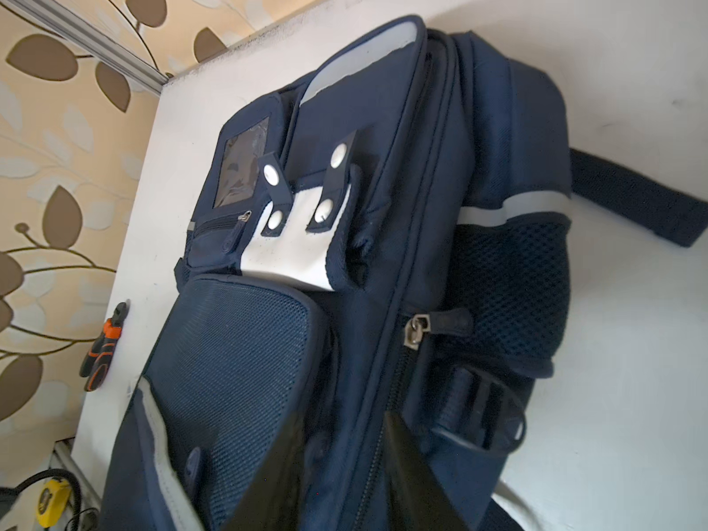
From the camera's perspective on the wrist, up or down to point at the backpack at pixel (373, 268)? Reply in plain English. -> In the wrist camera image, pointing straight at the backpack at pixel (373, 268) requires the gripper to move up.
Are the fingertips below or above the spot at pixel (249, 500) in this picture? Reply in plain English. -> The fingertips appear above the spot at pixel (249, 500) in the picture.
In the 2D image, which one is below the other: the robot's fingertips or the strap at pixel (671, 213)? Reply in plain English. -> In the 2D image, the robot's fingertips are below the strap at pixel (671, 213).
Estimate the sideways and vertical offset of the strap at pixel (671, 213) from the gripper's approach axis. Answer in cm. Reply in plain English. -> Aligning the claw with the strap at pixel (671, 213) in the tool frame takes 19.2 centimeters right and 3.5 centimeters up.
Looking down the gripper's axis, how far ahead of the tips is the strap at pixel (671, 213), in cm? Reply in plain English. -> The fingertips would draw level with the strap at pixel (671, 213) after a forward move of 10.4 centimeters.
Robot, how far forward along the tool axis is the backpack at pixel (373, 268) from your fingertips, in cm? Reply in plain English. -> Ignoring sideways offset, the backpack at pixel (373, 268) is ahead of the fingertips along the gripper's axis by 7.5 centimeters.
